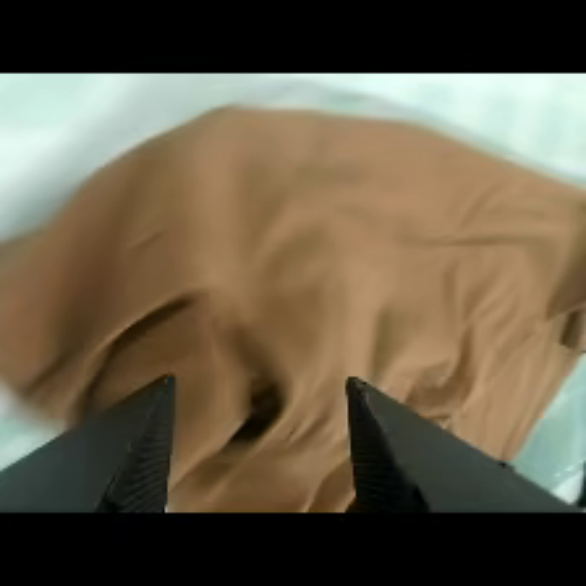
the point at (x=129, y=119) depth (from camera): 25.6 centimeters.
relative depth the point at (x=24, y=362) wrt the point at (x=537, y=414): -36.5 centimeters.
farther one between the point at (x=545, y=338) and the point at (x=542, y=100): The point at (x=545, y=338).
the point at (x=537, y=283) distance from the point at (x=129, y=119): 39.2 centimeters.
